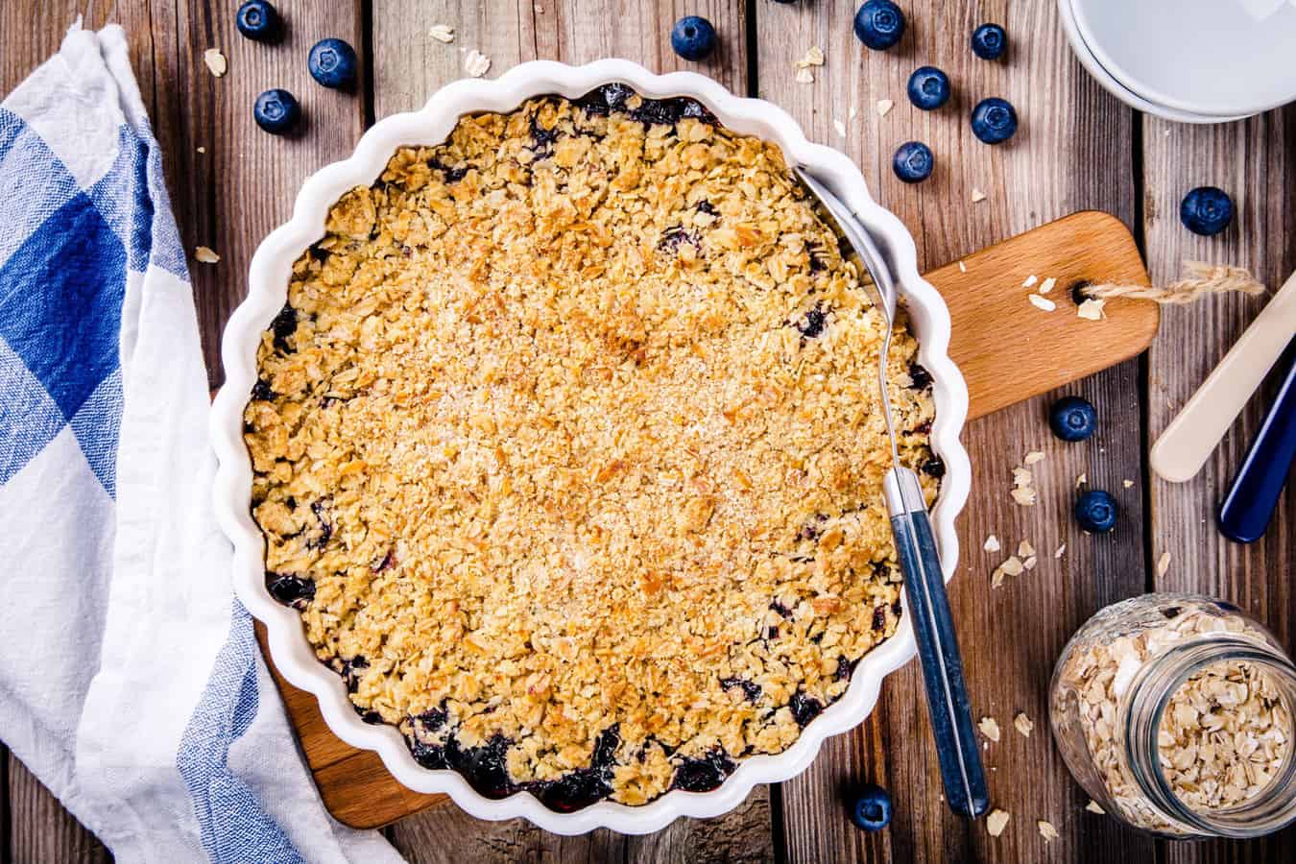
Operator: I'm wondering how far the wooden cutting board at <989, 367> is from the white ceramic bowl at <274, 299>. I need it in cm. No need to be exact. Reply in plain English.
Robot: About 26 cm, straight-line.
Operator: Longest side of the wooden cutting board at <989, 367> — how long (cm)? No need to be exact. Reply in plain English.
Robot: Best guess, 36 cm.
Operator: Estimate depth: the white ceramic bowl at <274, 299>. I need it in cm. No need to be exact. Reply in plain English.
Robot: Approximately 44 cm.
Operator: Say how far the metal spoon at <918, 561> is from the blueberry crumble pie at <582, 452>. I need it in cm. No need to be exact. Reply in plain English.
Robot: My estimate is 12 cm.
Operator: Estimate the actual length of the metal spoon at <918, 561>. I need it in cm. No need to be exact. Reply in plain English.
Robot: I make the metal spoon at <918, 561> about 22 cm.
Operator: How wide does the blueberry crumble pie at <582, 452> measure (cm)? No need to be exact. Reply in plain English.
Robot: Roughly 24 cm.
